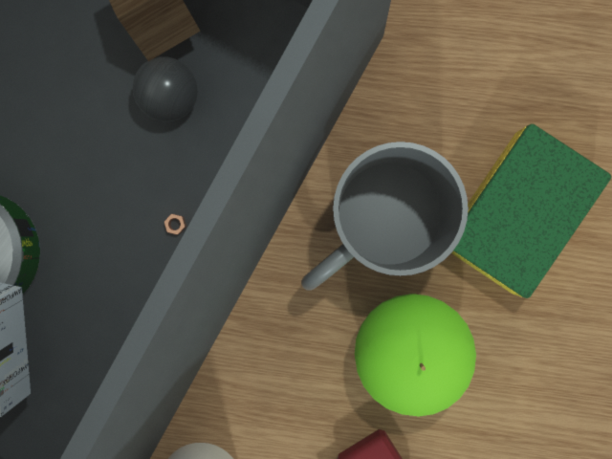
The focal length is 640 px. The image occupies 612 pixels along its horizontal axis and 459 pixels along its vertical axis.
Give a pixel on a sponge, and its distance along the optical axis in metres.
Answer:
(528, 209), 0.411 metres

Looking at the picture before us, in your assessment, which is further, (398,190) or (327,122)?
(398,190)

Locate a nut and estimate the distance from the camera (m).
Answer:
[169,221], 0.449 m

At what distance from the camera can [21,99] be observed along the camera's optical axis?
46.0cm

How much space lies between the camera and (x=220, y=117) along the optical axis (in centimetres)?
45.2

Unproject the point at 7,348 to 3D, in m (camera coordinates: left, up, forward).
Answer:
(0.183, -0.073, 0.393)

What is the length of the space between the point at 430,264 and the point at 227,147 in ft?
0.565

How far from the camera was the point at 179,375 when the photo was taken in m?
0.364

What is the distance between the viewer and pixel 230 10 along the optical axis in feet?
1.486

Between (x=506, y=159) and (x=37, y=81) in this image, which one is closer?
(x=506, y=159)

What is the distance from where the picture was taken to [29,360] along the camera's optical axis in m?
0.458

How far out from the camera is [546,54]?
44.4 centimetres

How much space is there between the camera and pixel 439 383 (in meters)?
0.377

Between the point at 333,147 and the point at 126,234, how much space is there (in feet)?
0.520

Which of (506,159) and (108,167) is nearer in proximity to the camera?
(506,159)

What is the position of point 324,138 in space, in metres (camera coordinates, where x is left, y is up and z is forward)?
(-0.013, 0.062, 0.435)

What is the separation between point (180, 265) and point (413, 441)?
278 millimetres

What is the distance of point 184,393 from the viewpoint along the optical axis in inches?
17.37

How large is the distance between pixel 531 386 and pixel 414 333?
0.119m
